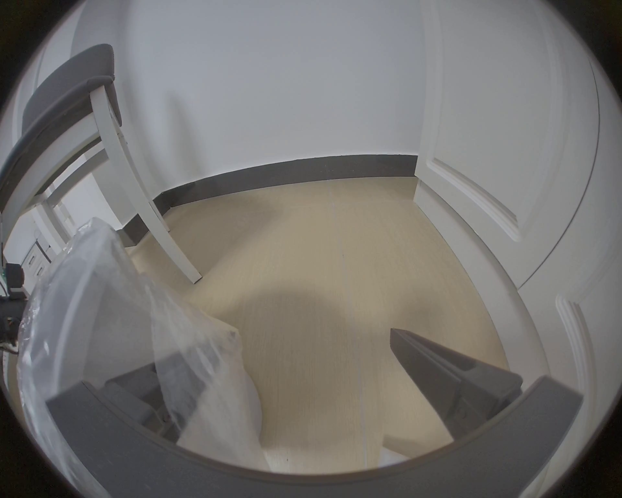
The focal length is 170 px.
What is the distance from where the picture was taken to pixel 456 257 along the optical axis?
0.30 metres

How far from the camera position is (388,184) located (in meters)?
0.58

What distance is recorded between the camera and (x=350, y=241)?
376mm

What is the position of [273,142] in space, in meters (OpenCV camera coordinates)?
(-0.139, -0.392, 0.542)

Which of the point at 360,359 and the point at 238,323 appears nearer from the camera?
the point at 360,359

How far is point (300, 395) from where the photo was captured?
178 millimetres

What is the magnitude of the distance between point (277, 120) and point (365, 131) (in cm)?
31.5

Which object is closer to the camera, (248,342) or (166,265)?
(248,342)

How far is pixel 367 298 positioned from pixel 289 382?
179mm

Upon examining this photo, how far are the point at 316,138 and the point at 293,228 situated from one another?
1.190 ft

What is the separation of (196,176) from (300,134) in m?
0.48

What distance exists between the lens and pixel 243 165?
596 mm

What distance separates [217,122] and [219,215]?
351mm

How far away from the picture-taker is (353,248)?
361mm

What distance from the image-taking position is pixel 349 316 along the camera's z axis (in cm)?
25.4

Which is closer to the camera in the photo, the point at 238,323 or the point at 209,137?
the point at 238,323

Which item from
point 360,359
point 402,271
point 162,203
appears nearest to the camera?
point 360,359

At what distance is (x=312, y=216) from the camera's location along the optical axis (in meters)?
0.47

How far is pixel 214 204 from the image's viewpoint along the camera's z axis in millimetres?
620

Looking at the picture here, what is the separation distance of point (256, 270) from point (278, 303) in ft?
0.32

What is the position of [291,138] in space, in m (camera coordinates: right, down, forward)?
(-0.073, -0.400, 0.535)

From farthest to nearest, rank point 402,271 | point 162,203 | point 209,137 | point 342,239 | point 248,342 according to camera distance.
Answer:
point 162,203, point 209,137, point 342,239, point 402,271, point 248,342

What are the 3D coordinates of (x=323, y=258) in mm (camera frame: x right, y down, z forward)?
(24, 18, 348)
